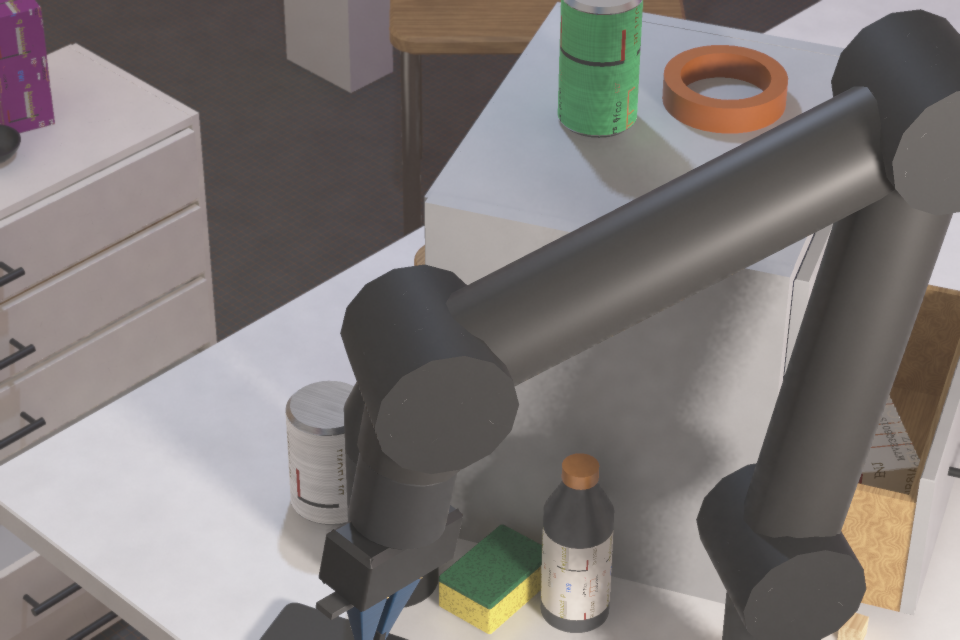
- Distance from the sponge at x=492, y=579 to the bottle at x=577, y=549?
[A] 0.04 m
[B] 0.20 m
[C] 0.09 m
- [C]
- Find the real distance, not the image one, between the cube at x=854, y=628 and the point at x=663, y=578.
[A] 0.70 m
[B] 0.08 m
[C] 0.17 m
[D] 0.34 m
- [C]
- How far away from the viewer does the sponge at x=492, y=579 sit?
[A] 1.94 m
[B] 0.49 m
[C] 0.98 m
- [A]
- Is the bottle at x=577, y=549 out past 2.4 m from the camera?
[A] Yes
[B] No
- [B]
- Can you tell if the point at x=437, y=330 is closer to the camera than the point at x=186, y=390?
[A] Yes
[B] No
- [A]
